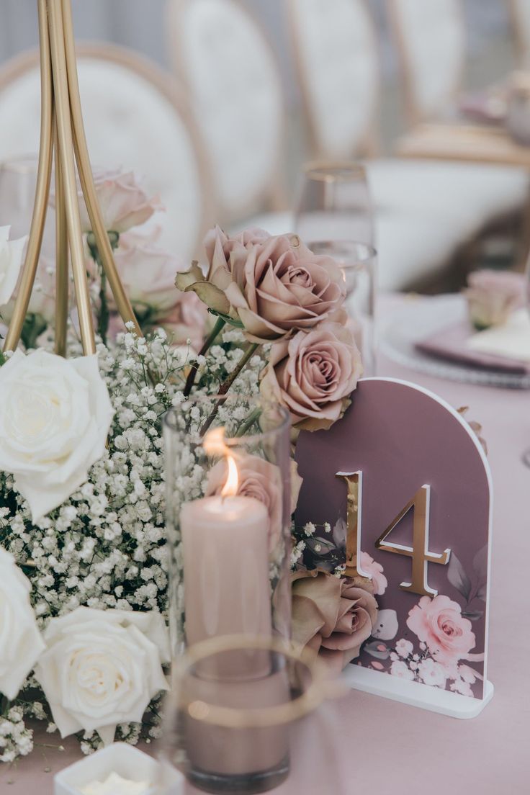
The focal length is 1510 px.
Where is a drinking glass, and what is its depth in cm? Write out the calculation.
Position in the image: (357, 291)
Endpoints: (344, 240), (374, 374)
Size in pixels = sqrt((374 - 344)^2 + (374 - 240)^2) = 137 px
Real size: about 10.7 cm
Depth = focal length * real size / size in pixels = 1510 * 10.7 / 137 = 117.9 cm
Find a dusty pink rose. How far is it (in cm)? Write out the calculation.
Position in the image: (267, 283)
Endpoints: (191, 268), (343, 299)
Size in pixels = sqrt((343 - 191)^2 + (299 - 268)^2) = 155 px
Real size: about 8.4 cm
Depth = focal length * real size / size in pixels = 1510 * 8.4 / 155 = 81.8 cm
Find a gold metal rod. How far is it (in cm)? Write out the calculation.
Position in the image: (60, 258)
Endpoints: (55, 122), (62, 354)
Size in pixels = sqrt((62 - 55)^2 + (354 - 122)^2) = 232 px
Real size: about 13.9 cm
Depth = focal length * real size / size in pixels = 1510 * 13.9 / 232 = 90.5 cm
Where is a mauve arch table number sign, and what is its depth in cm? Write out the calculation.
Position in the image: (412, 540)
Endpoints: (376, 377), (448, 713)
Size in pixels = sqrt((448 - 376)^2 + (713 - 377)^2) = 344 px
Real size: about 19.0 cm
Depth = focal length * real size / size in pixels = 1510 * 19.0 / 344 = 83.4 cm
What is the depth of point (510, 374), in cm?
126.8
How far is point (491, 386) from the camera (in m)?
1.260
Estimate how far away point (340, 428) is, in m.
0.851
